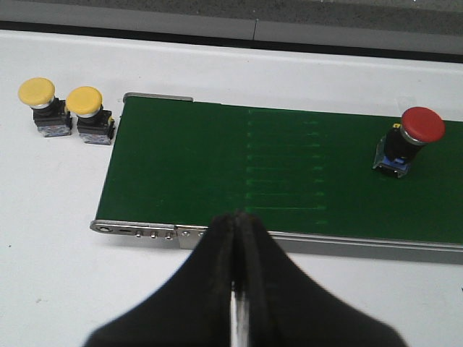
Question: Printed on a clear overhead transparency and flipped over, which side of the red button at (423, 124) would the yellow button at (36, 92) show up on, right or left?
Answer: right

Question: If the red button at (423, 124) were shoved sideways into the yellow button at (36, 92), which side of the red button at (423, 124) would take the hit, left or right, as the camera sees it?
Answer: left

